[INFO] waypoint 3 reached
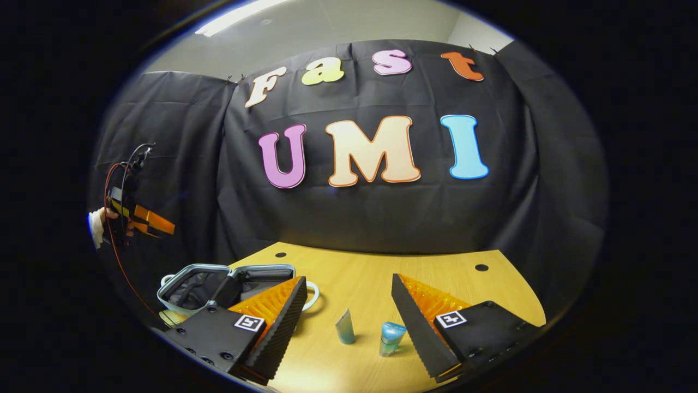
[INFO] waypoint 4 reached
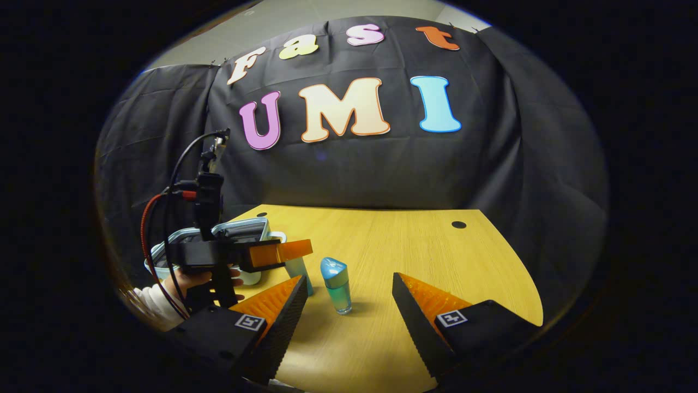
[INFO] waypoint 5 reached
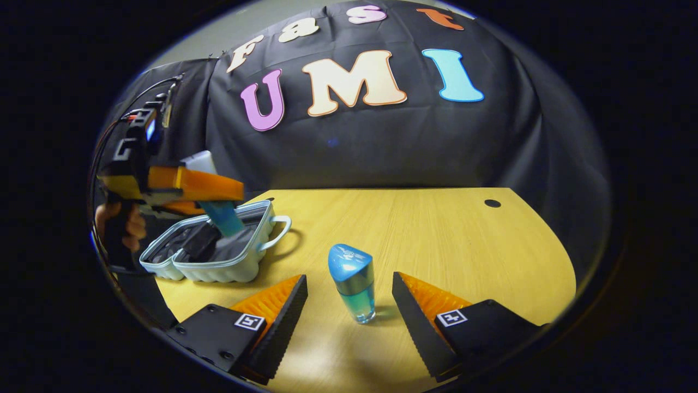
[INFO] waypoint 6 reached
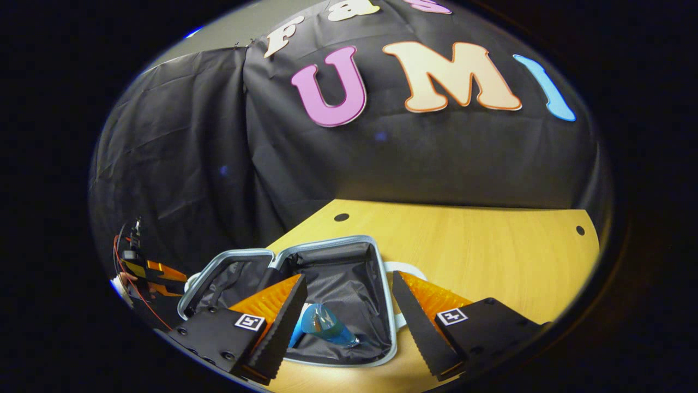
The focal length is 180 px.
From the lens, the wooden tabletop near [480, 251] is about 12.8 in away.
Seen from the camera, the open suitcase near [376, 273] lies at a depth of 11.9 in.
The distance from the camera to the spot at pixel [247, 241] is 39.6 in.
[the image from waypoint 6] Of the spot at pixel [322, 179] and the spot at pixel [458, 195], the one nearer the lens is the spot at pixel [458, 195].
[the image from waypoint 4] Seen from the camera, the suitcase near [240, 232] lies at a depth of 22.6 in.
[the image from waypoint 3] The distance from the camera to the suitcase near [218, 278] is 17.6 in.
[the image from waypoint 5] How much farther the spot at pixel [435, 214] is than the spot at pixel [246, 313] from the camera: 14.7 in.
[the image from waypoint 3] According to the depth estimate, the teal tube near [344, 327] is 9.7 in from the camera.
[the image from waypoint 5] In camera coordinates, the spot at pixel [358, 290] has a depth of 5.3 in.
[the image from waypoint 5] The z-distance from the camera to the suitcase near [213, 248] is 15.1 in.
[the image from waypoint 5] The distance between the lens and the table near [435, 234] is 14.6 in.
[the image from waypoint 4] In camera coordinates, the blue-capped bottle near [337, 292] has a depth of 9.5 in.
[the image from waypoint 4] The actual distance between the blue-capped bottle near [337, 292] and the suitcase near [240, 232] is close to 20.6 in.
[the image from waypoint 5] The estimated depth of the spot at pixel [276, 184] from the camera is 33.2 in.
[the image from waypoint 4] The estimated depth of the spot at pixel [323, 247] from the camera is 21.1 in.
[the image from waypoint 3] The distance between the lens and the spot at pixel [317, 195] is 30.7 in.
